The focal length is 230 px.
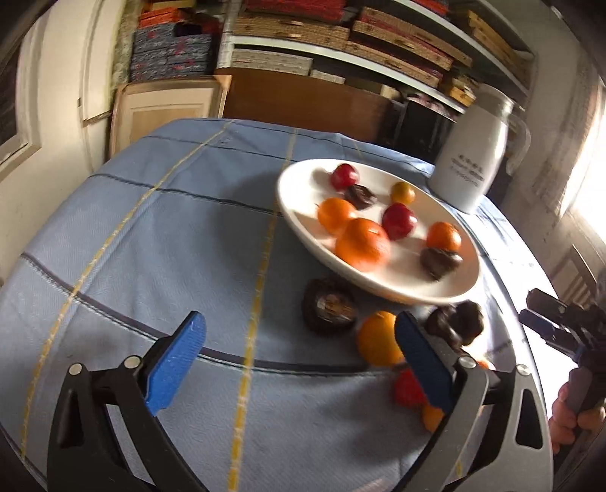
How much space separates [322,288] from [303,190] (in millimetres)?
145

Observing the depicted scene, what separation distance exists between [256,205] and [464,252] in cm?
26.2

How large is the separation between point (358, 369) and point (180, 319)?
129 mm

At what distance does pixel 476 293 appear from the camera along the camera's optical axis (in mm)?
227

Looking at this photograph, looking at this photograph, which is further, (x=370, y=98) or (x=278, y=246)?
(x=370, y=98)

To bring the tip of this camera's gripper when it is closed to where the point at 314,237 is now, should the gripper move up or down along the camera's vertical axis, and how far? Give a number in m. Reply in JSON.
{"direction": "up", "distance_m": 0.046}

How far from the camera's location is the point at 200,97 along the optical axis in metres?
0.853

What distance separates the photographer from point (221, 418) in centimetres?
10.2

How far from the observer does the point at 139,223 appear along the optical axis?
0.196 meters

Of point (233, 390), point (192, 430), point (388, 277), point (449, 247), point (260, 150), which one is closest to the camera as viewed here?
point (192, 430)

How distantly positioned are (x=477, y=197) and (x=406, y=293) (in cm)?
42.2

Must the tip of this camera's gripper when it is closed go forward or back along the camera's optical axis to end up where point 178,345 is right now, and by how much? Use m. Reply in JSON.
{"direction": "back", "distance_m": 0.053}

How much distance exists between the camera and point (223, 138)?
0.398 meters

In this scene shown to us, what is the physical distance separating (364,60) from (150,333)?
1260 millimetres

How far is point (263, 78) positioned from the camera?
2.899 ft

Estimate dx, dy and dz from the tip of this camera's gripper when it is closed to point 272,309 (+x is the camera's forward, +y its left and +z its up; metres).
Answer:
(0.036, 0.020, -0.010)

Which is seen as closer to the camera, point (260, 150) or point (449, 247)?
point (449, 247)

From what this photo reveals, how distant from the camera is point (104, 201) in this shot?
20.2cm

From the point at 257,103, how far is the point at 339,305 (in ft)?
3.655

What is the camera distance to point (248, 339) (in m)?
0.145

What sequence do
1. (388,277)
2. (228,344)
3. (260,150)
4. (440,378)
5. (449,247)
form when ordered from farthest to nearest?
(260,150) > (449,247) > (388,277) > (228,344) > (440,378)

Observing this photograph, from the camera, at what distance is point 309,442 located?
0.101 m

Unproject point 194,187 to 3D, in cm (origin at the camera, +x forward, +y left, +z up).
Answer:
(25.9, 13.0, 7.7)

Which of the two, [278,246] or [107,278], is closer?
[107,278]

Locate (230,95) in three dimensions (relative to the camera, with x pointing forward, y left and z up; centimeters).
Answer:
(91.3, 33.7, 74.2)

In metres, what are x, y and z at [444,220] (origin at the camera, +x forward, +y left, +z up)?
(0.293, -0.212, 0.043)

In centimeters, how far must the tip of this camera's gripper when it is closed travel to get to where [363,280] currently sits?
5.2
